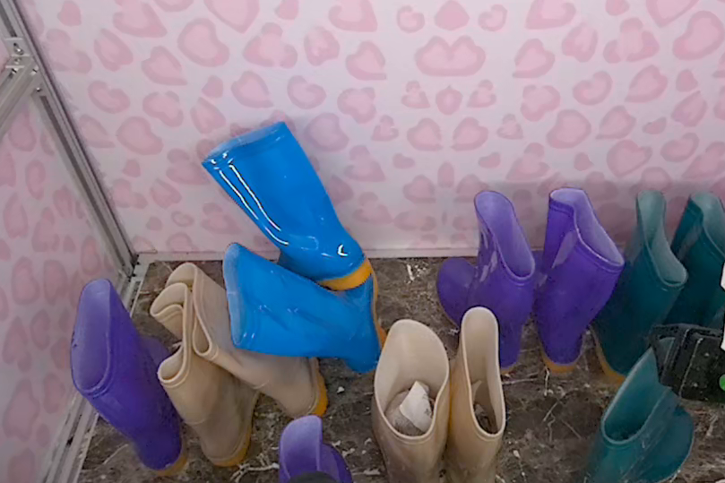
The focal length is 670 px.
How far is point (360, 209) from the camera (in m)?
1.208
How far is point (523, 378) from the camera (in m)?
1.057
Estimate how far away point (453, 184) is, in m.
1.156
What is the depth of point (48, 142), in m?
1.035
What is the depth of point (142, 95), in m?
1.023
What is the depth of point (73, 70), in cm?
99.1
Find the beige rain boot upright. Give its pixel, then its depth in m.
(476, 424), 0.703 m
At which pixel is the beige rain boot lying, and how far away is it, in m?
(413, 367), 0.834 m
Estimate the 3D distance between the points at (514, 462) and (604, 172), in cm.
52.1
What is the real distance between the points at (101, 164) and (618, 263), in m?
0.854
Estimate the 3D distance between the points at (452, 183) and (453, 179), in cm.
1.1
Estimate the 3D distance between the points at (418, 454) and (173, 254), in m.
0.753
